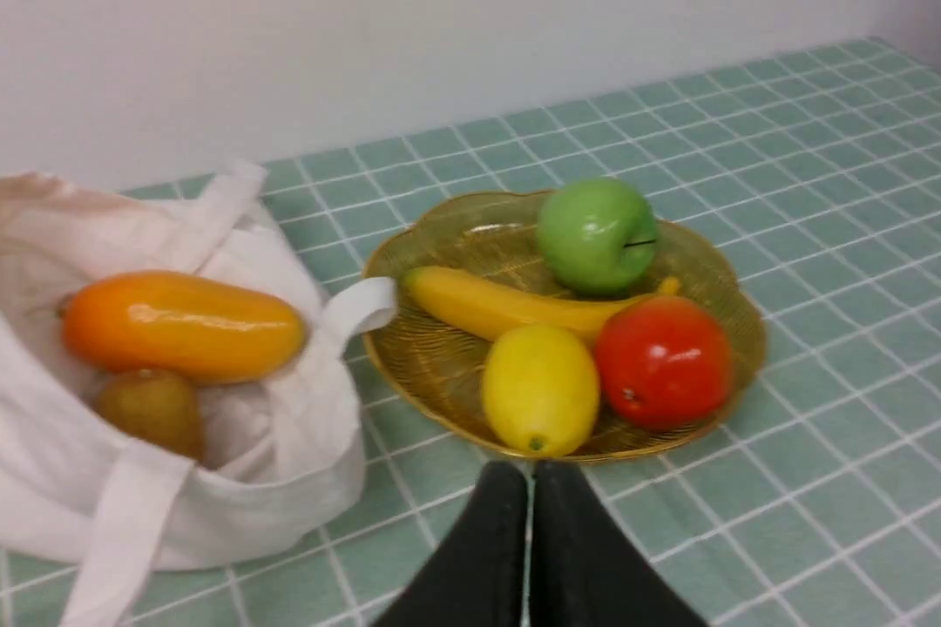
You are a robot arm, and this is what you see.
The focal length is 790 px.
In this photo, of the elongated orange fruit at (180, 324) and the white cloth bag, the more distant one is the elongated orange fruit.
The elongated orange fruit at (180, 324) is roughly 5.0 centimetres across.
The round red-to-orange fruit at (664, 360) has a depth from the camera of 41.1 centimetres.
